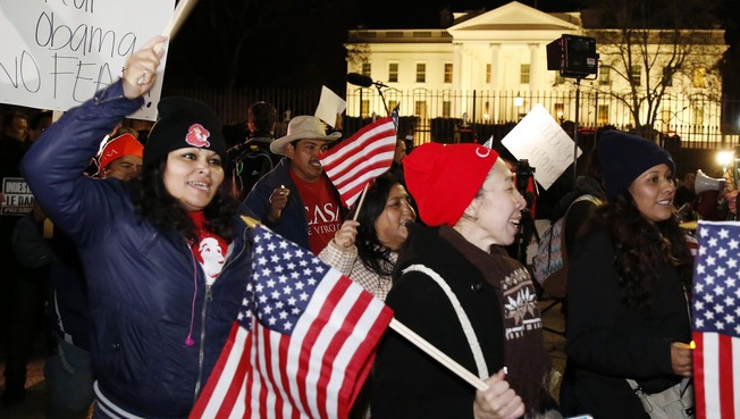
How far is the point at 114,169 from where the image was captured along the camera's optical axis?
517cm

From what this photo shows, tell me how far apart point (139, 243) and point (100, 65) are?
1.59 meters

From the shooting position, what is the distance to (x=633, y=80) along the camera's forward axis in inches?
1608

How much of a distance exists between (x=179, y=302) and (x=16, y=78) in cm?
182

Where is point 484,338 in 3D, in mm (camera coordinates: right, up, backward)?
(386, -438, -2863)

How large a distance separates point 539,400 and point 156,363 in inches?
55.2

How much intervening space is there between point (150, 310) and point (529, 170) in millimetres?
6651

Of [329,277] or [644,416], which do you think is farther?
[644,416]

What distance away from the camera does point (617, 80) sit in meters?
48.1

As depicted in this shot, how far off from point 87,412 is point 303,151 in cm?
280

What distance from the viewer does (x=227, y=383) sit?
2.90 meters

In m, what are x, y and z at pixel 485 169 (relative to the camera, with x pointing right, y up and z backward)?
(0.42, 0.15, -3.10)

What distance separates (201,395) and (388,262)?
5.60ft

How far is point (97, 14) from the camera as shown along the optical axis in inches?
170

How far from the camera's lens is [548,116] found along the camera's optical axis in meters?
7.82

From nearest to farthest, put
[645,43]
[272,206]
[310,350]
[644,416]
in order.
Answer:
[310,350] → [644,416] → [272,206] → [645,43]

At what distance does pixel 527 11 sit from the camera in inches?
3088

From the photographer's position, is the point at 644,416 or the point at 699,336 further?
the point at 644,416

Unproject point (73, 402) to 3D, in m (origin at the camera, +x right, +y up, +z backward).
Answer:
(-1.77, -1.15, -5.12)

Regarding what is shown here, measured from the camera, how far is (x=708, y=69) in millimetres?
39412

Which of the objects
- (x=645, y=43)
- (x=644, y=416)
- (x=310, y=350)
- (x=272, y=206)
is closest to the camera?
(x=310, y=350)

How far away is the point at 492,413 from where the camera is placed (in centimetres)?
261
